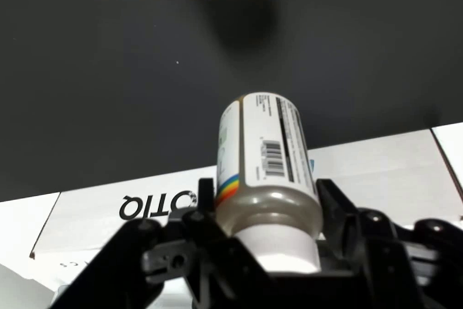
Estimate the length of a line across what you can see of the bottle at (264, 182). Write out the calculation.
True span ≈ 4.3 cm
Endpoints: (217, 182), (313, 182)
Apparent span = 313 − 217 = 96 px
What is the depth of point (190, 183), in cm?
35.1
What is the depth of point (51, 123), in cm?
33.3
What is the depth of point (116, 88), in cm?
29.2
